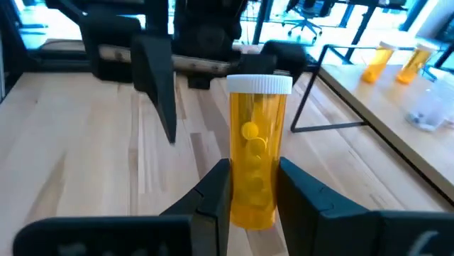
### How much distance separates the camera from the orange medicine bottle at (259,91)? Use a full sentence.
Relative to the camera, the orange medicine bottle at (259,91) sits at a depth of 8.7 cm.

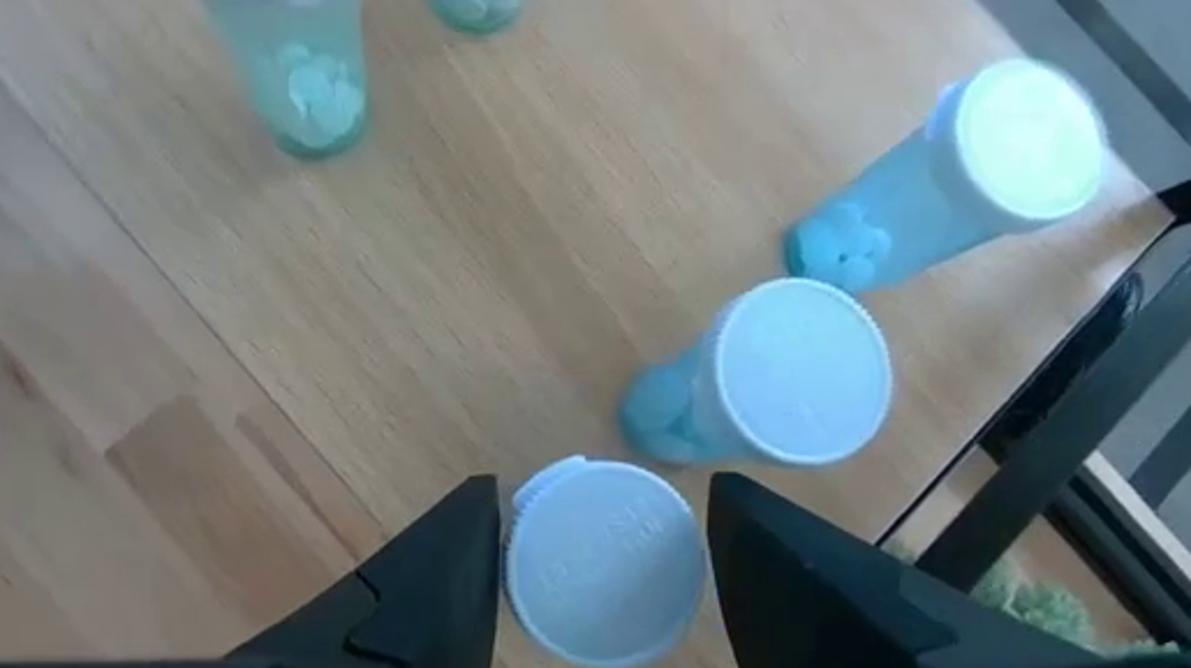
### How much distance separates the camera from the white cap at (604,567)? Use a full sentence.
Relative to the camera, the white cap at (604,567) sits at a depth of 9.3 cm.

